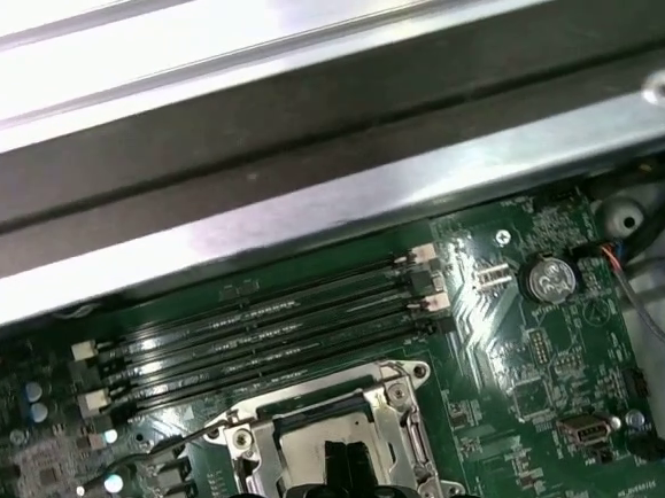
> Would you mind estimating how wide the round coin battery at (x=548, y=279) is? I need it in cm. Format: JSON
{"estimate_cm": 2.2}
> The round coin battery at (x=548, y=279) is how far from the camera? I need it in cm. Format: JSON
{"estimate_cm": 19.7}
